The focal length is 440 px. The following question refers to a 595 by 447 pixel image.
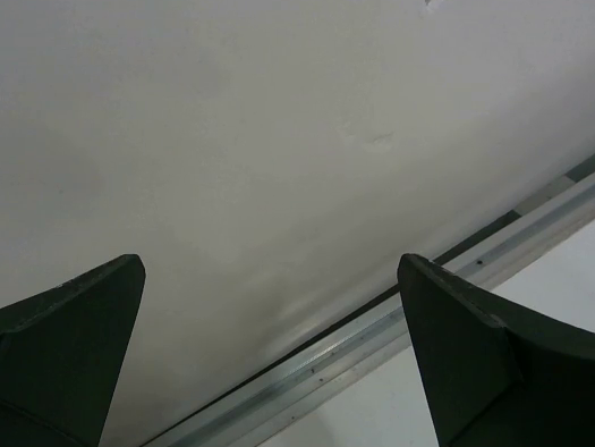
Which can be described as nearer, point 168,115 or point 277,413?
point 168,115

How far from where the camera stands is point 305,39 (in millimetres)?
163

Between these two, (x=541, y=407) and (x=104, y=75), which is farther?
(x=104, y=75)

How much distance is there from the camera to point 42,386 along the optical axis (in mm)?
89

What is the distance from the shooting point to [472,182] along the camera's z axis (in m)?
0.311

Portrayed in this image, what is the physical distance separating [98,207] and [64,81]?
50 millimetres

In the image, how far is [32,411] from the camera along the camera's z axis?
0.280ft

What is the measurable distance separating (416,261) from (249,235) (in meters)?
0.104

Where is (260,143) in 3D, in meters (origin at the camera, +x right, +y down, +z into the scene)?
(-0.016, -0.033, 0.184)

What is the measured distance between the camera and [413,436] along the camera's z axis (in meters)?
0.227

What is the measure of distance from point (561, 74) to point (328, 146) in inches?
7.14

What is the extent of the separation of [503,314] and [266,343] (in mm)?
226

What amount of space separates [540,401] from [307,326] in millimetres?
248

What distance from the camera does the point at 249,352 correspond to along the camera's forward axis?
0.968 feet

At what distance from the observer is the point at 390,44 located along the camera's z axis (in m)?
0.189

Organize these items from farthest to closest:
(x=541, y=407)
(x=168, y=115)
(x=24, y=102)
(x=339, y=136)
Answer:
1. (x=339, y=136)
2. (x=168, y=115)
3. (x=24, y=102)
4. (x=541, y=407)

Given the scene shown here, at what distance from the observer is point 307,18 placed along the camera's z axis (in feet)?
0.519

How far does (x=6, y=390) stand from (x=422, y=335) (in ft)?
0.330

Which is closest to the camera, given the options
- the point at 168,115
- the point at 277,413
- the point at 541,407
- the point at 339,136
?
the point at 541,407

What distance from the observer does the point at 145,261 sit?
19.2cm

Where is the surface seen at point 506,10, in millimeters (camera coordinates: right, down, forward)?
(102, -104, 216)

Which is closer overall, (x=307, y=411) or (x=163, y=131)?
(x=163, y=131)

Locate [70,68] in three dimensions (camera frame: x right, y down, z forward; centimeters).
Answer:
(-6.6, -4.5, 12.5)
